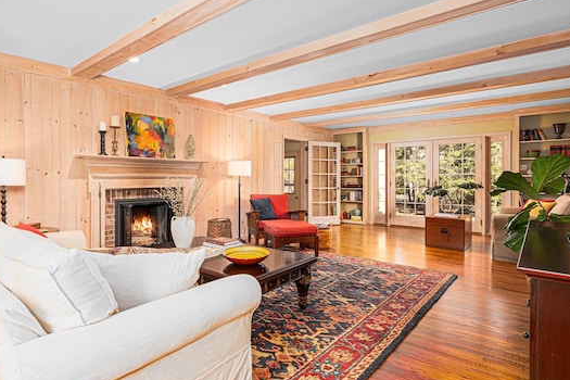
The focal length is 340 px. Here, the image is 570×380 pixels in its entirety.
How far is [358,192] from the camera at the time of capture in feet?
27.8

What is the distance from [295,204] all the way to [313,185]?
80 cm

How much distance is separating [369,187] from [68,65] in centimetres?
647

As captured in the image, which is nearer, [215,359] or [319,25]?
[215,359]

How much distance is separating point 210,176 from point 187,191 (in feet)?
1.88

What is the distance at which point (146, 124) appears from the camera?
14.5ft

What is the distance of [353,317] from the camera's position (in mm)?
2781

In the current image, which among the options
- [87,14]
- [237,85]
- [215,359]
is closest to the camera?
[215,359]

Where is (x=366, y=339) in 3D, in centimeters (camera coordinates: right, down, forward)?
(56, 103, 243)

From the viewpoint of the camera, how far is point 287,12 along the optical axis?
2.51m

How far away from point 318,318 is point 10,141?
11.2ft

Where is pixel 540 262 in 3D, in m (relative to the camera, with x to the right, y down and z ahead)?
(1.02, 0.29, 1.46)

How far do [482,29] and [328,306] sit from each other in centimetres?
266

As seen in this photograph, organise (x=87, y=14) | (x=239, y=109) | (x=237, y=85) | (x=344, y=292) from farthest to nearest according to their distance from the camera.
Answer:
(x=239, y=109) → (x=237, y=85) → (x=344, y=292) → (x=87, y=14)

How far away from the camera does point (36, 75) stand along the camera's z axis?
3454mm

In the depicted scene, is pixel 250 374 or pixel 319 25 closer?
pixel 250 374

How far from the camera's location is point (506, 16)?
2721mm

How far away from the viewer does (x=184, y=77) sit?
4119 mm

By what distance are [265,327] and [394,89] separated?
381 cm

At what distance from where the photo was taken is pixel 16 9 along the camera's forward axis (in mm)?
2373

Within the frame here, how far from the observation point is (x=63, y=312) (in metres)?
1.07

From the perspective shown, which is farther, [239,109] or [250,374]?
[239,109]

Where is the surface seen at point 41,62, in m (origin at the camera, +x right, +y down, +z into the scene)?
(-2.57, -1.35, 3.47)
